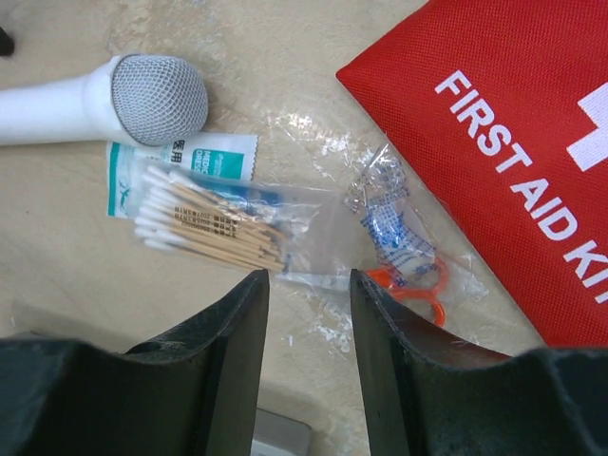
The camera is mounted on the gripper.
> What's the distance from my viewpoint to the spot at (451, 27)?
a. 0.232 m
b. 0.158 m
b
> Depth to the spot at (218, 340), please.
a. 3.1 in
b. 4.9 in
a
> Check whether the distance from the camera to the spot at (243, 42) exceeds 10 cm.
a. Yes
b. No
a
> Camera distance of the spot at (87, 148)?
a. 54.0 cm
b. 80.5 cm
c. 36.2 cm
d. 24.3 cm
d
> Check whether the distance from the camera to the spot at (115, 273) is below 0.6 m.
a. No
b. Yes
b
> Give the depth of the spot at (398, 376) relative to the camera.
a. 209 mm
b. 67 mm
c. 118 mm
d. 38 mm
b
